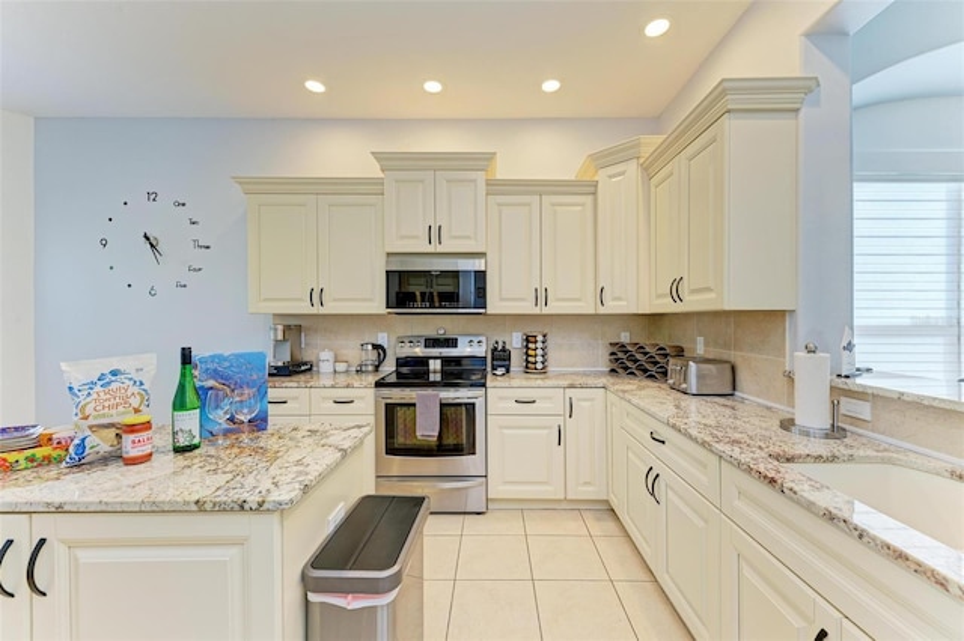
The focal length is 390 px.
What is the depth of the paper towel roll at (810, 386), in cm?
146.8
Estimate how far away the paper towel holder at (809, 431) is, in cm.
145.1
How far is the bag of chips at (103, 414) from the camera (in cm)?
112.4
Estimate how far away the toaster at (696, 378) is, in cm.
216.4
